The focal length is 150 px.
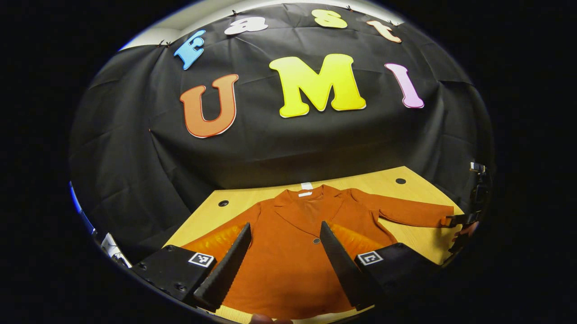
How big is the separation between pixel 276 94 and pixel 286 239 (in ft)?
1.864

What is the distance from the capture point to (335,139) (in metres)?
0.538

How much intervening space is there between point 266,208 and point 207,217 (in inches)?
10.96

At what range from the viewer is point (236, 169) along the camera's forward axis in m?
0.651

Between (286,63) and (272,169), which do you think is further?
(272,169)

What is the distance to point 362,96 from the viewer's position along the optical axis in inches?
17.89

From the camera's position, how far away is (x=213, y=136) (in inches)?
22.60

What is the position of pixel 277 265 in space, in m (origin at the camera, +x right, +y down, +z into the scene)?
(-0.022, 0.272, 0.265)

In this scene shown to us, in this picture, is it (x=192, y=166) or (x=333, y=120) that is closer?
(x=333, y=120)

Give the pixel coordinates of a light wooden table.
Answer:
[419,245]

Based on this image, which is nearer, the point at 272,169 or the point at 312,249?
the point at 312,249

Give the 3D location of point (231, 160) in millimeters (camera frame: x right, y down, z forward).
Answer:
(-248, -27, 616)

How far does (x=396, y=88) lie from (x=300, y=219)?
2.453 ft

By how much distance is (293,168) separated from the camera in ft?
2.084

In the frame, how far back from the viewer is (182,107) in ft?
1.732

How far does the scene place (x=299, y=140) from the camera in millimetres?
556

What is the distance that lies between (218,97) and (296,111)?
13.81 inches

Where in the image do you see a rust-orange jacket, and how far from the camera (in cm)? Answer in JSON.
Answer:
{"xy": [288, 251], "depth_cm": 30.9}

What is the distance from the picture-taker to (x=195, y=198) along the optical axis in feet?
2.464
